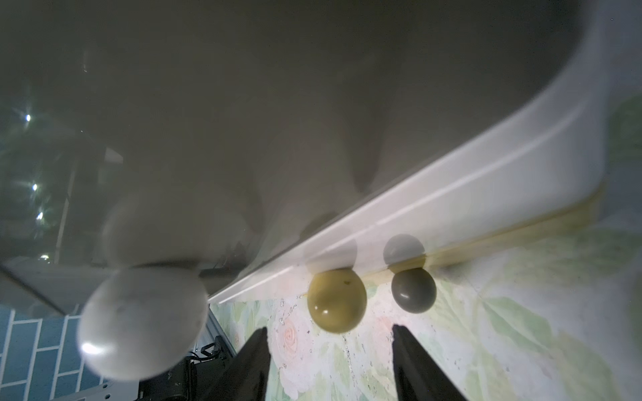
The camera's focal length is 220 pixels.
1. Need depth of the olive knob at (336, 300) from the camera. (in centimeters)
Roughly 10.6 centimetres.
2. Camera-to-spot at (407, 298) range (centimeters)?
That's 14.7 centimetres.
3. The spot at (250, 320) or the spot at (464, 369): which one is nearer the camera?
The closer one is the spot at (464, 369).
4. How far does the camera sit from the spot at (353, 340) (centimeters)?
Roughly 23.3 centimetres from the viewpoint.
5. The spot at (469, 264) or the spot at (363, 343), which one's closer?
The spot at (469, 264).
